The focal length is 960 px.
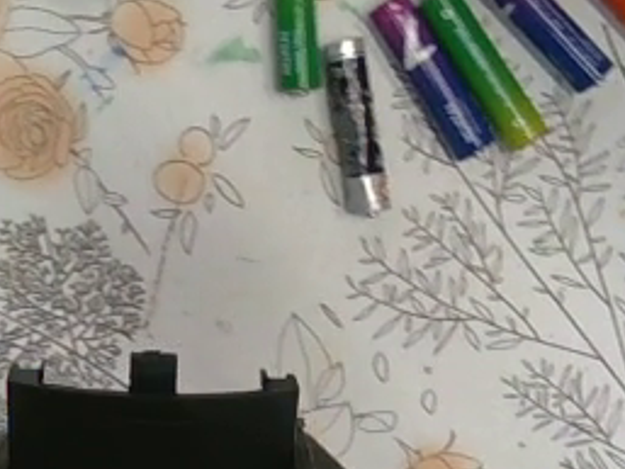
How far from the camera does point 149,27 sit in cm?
24.4

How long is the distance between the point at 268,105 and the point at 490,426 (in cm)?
10.1

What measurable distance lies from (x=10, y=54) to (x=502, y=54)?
0.403 ft

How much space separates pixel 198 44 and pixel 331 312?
76mm

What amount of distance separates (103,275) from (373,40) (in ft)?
0.296

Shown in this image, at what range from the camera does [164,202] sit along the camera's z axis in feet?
0.810

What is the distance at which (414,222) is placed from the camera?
251 millimetres

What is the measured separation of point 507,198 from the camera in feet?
0.826

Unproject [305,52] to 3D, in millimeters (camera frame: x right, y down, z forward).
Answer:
(-2, -44, 238)

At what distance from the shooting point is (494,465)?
10.08 inches

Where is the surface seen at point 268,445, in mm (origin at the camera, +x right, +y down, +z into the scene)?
(-6, 28, 124)

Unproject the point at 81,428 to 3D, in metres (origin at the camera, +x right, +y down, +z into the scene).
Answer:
(-0.029, 0.025, 0.117)

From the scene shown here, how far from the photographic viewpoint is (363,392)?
25.3cm

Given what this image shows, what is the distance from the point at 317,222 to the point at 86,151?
0.062m

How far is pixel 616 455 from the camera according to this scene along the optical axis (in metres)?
0.258

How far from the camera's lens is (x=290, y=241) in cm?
24.9

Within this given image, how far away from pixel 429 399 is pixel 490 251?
0.041 m

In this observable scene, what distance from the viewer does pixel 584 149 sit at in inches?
9.92
